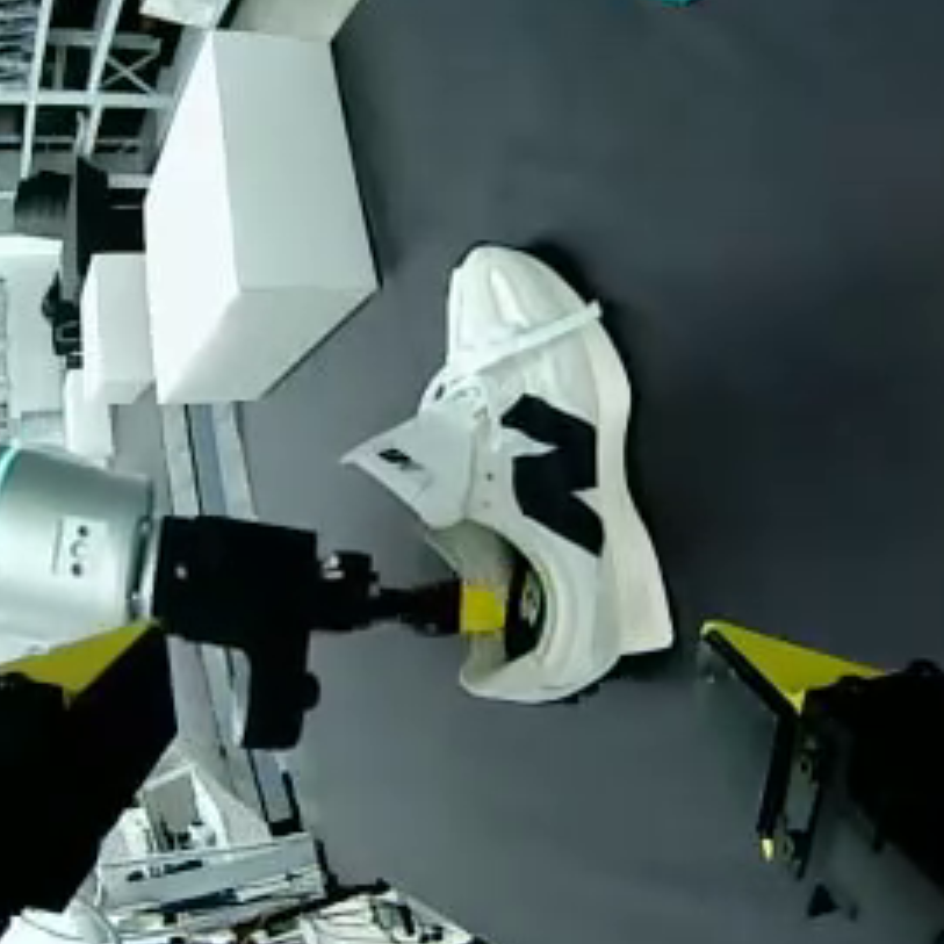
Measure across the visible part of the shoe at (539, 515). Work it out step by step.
True span ≈ 22.1 cm
Opposite edges: (446, 339), (617, 662)
Span in pixels = sqrt((617 - 446)^2 + (662 - 339)^2) = 365 px
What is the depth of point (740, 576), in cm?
36.4
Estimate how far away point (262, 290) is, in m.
0.631
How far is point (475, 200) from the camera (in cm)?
55.0
